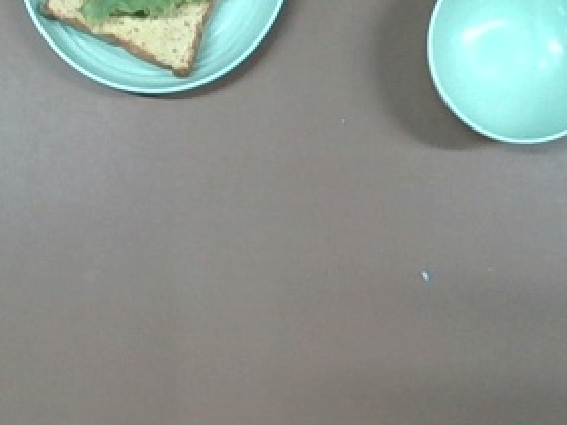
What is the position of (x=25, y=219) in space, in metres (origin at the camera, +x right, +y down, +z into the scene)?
(-0.199, 0.005, 0.592)

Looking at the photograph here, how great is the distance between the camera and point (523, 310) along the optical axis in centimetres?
61.4

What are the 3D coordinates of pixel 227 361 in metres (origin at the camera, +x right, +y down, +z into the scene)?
(-0.044, 0.116, 0.603)

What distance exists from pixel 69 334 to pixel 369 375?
23.5cm

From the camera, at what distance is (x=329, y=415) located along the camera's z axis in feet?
1.995

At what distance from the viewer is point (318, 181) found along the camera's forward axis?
60.4 centimetres

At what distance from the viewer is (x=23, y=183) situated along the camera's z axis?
0.592m

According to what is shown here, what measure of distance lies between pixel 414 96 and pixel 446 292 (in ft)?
0.495

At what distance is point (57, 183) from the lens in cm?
59.3

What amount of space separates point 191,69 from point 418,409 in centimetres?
31.2

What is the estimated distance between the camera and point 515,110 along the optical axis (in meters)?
0.593

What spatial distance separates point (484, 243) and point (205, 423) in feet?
0.840

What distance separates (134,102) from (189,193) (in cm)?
8.0

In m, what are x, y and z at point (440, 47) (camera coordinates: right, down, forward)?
(0.110, -0.116, 0.574)

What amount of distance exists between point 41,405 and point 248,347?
0.170m

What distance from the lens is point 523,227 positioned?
2.011 feet

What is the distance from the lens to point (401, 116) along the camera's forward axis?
606 mm

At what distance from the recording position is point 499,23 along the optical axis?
1.943 ft
